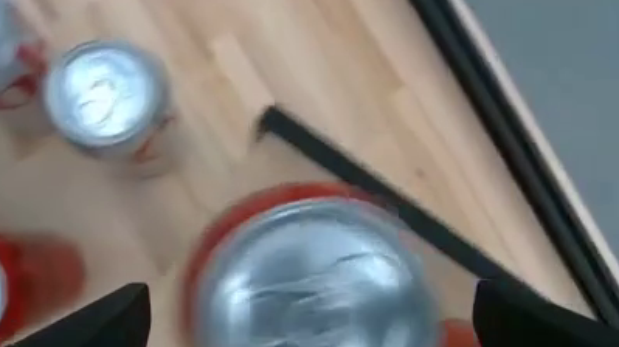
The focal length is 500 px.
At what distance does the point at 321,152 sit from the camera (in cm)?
20.5

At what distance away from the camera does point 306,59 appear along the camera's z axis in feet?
1.304

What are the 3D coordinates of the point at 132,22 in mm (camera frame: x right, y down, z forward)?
(-134, -114, 379)

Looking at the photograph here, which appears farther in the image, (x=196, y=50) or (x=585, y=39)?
(x=585, y=39)

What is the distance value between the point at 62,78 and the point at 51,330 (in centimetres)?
20.6

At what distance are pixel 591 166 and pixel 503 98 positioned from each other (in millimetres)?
1162

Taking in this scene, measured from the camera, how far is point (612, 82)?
1434 mm

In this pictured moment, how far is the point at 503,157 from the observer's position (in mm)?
413

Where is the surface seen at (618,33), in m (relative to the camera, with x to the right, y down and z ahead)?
(0.829, -0.375, 1.455)

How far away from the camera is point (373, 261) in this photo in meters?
0.115

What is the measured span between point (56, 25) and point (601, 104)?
1.429m

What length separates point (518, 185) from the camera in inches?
16.26

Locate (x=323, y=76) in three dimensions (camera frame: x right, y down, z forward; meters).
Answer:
(0.009, -0.074, 0.398)

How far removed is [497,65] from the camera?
0.414 m

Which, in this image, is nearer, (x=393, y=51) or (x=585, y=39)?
(x=393, y=51)

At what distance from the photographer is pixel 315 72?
39.7cm

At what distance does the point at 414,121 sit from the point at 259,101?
4.81 inches

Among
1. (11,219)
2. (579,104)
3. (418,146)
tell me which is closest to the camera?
(11,219)

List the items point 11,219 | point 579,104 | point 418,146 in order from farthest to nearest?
point 579,104
point 418,146
point 11,219

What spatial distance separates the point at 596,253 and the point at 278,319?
370 mm

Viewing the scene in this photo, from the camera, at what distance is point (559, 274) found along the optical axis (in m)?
0.411

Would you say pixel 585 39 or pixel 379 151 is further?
pixel 585 39

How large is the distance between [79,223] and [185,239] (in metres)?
0.078
